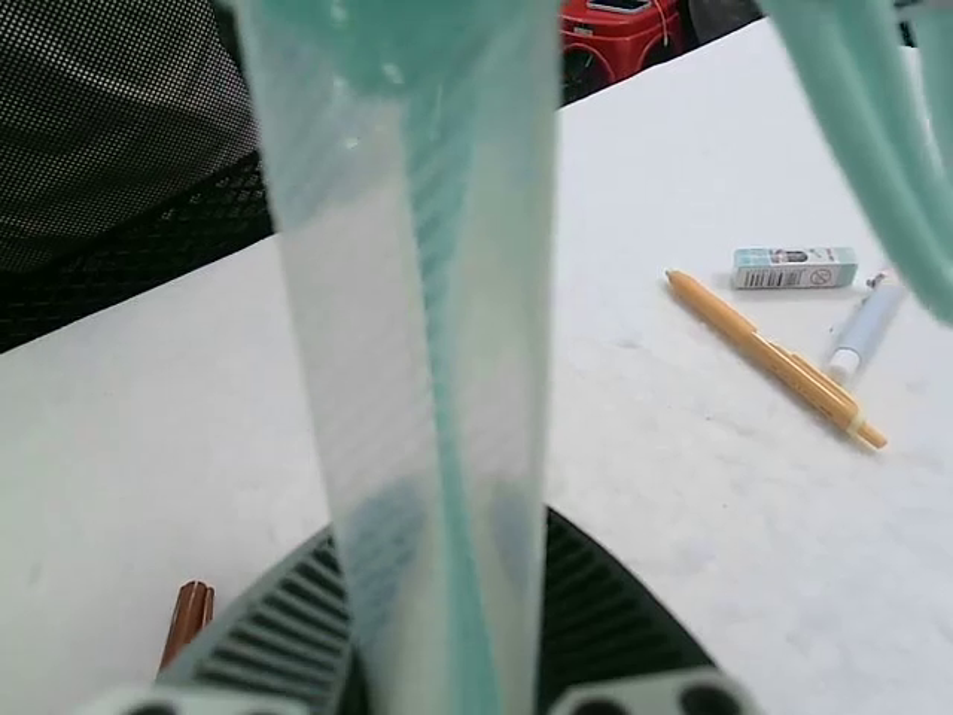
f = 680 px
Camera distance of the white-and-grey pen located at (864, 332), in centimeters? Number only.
28.1
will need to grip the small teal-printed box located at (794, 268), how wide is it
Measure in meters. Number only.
0.017
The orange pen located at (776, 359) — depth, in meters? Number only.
0.275
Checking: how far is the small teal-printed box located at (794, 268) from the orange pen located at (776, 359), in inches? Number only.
2.0
